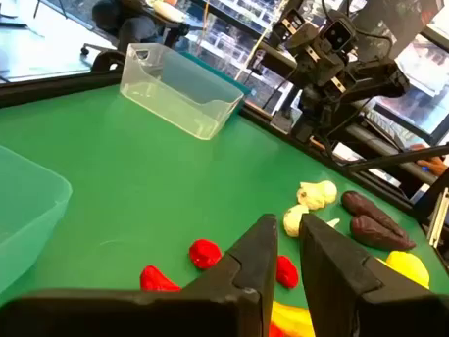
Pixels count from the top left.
On which side should I place a label so it stays clear of the dark eggplant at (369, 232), left or right? -> left
With the camera's leftward direction counted as positive, is the sideways correction the gripper needs to line up with the dark eggplant negative or positive? -> negative
Dragging both straight at the camera, does the dark eggplant reach it after the red pepper at (205, 254)? -> yes
A list sorted from nearest to farthest from the camera puts the dark eggplant before the red pepper at (205, 254). Is that order wrong or correct? -> wrong
Should I tell a person facing the camera to turn to their left from the garlic bulb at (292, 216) to find the red pepper at (205, 254)? -> no
Is a right pan the correct fix for the garlic bulb being off-centre? -> yes
